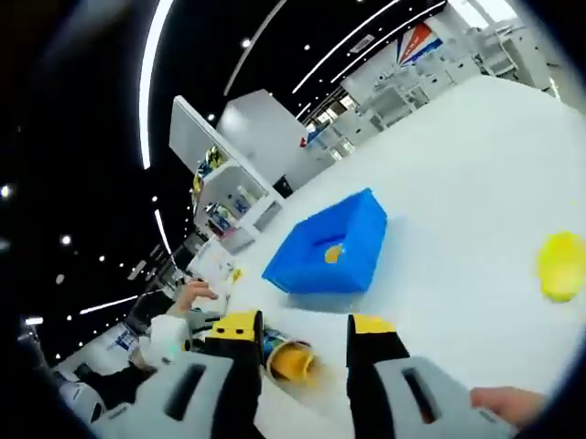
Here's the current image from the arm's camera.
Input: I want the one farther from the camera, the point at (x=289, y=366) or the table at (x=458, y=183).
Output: My answer is the table at (x=458, y=183).
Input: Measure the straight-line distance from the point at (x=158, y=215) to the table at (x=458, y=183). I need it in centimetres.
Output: Roughly 549.7 cm.
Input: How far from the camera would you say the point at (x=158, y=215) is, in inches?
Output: I'd estimate 157.8 in.
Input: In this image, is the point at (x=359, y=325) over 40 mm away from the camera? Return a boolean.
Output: True
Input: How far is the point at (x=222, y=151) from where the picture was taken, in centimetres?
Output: 127.4 cm, roughly.
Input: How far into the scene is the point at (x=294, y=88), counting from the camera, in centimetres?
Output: Approximately 443.2 cm.
